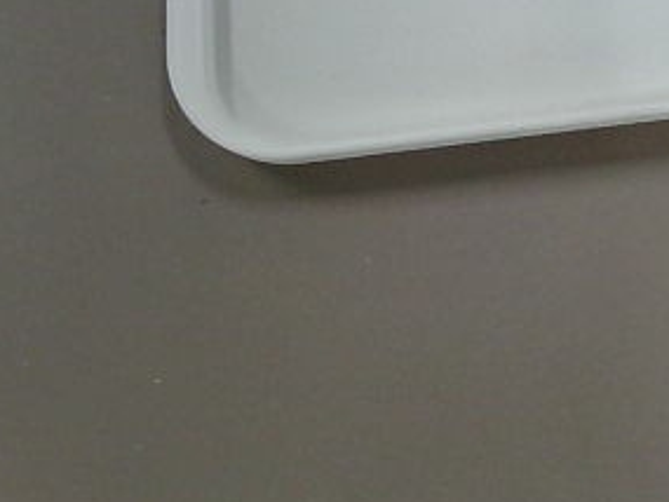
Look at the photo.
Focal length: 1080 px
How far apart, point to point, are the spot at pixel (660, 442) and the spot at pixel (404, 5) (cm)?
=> 13.8 centimeters
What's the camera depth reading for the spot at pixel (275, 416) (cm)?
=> 28.4 centimeters
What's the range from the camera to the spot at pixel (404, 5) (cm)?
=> 30.5 centimeters
